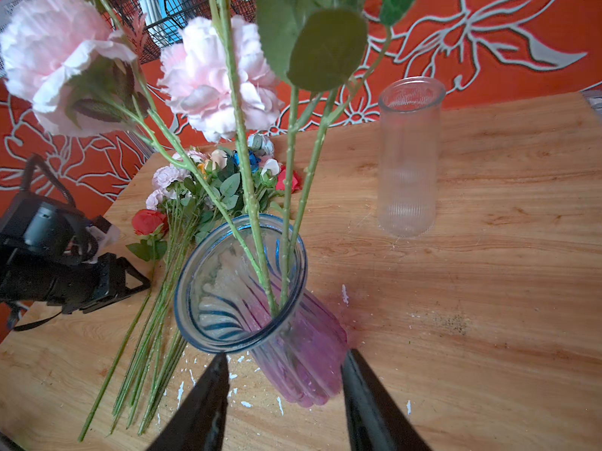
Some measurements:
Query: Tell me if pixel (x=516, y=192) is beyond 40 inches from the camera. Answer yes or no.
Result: No.
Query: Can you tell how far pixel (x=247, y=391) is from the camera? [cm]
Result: ~33.8 centimeters.
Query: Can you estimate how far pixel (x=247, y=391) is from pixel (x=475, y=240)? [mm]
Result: ~371 millimeters.
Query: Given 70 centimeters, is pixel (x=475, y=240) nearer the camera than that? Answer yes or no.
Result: Yes.
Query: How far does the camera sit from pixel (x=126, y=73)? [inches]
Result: ~6.1 inches.
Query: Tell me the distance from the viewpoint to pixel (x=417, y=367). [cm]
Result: ~30.6 centimeters.
